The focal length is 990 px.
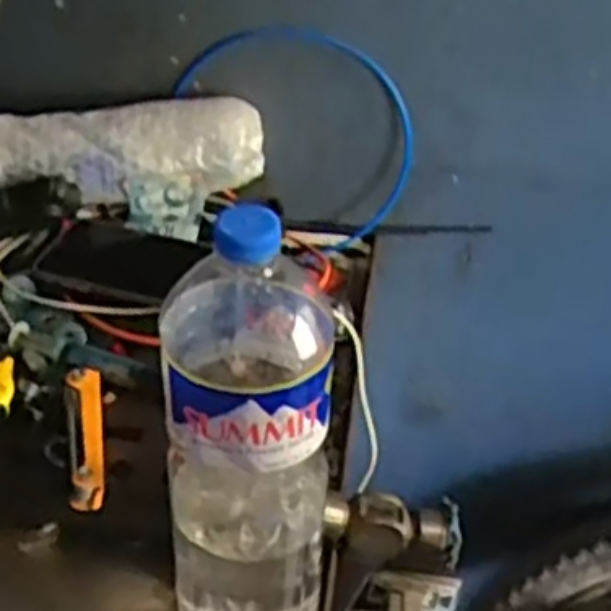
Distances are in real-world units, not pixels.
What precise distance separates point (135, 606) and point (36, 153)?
37.9 centimetres

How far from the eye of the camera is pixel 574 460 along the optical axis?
1118 millimetres

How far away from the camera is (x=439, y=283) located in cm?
100.5

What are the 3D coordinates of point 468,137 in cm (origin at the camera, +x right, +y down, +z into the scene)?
(15.4, -15.9, 92.1)

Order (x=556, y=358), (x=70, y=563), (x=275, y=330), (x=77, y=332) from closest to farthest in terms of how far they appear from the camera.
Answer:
1. (x=275, y=330)
2. (x=70, y=563)
3. (x=77, y=332)
4. (x=556, y=358)

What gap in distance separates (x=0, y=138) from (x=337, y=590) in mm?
449

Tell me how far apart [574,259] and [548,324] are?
0.097 m

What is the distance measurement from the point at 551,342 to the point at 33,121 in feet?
1.841

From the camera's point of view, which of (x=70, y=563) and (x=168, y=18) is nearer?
(x=70, y=563)

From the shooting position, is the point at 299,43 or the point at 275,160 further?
the point at 275,160

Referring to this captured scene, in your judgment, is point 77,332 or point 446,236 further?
point 446,236

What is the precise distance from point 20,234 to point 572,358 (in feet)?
1.880

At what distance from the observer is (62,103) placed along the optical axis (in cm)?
96.9

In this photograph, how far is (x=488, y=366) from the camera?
106.4 centimetres

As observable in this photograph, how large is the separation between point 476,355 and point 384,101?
320 millimetres

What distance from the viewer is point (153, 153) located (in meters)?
0.833

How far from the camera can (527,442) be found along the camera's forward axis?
1.119 m

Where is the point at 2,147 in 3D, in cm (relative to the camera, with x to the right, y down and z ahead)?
(-24.9, -13.1, 81.4)

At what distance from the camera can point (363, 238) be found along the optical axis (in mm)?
958

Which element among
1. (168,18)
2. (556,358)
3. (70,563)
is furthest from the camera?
(556,358)

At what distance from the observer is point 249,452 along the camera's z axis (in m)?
0.495

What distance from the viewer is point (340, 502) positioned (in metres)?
0.674

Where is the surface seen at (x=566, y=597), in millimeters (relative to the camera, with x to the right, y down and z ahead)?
(274, 306, 1045)
